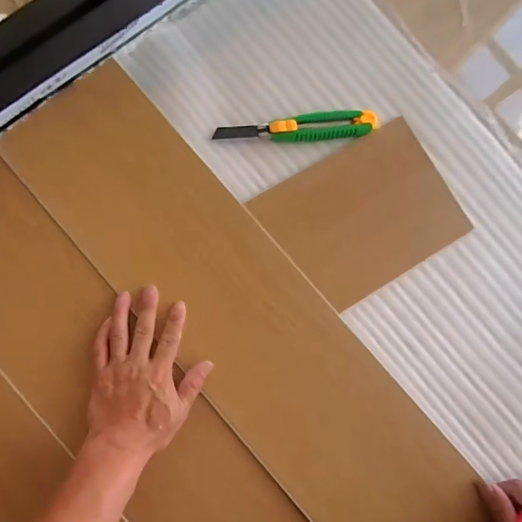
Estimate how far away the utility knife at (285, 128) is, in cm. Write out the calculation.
Edges: (211, 138), (377, 120)
Actual size parallel to the image plane ≈ 21.2 cm
Apparent size = √((377 − 211)² + (138 − 120)²) = 167 px
Focal length ≈ 430 px
Distance from the camera = focal length × actual size / apparent size = 430 × 21.2 / 167 = 54.6 cm
